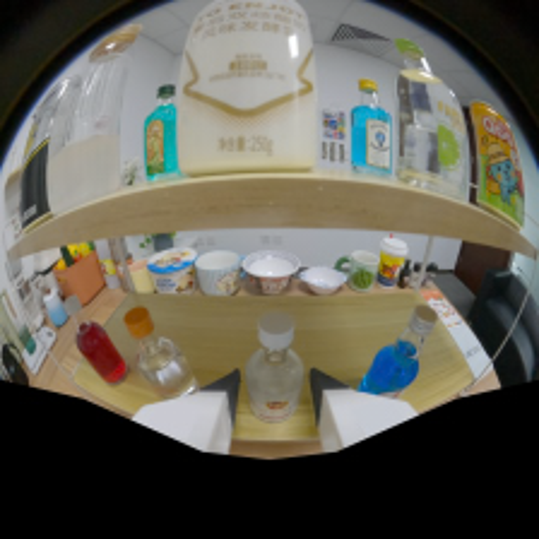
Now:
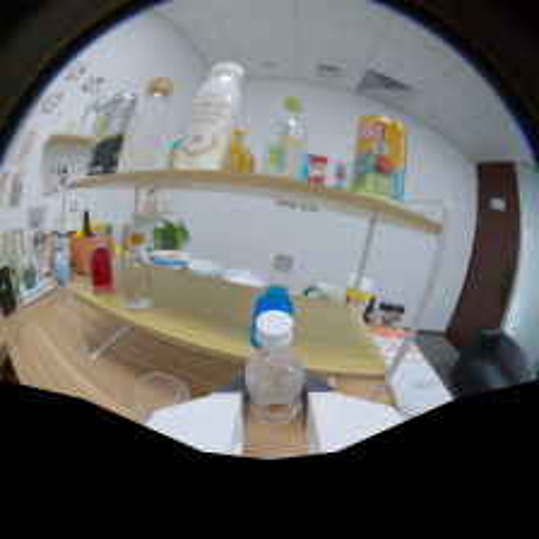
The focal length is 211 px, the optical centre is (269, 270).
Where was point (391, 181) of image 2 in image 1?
[522, 205]
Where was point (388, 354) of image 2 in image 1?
hidden
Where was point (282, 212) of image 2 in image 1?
hidden
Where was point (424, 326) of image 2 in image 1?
[434, 265]
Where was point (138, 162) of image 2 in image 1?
[82, 176]
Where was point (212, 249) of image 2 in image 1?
hidden
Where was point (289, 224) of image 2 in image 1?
hidden
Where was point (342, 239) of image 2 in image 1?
hidden
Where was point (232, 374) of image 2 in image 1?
hidden
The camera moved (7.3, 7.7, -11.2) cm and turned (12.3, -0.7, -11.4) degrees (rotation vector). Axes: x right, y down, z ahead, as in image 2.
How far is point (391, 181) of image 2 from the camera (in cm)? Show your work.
In image 1: (522, 205)
Lens distortion: too large to triangulate
Depth by eye ≈ 15.0 cm
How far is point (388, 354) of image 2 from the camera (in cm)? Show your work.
In image 1: hidden, so can't triangulate
Depth by eye ≈ 47.8 cm
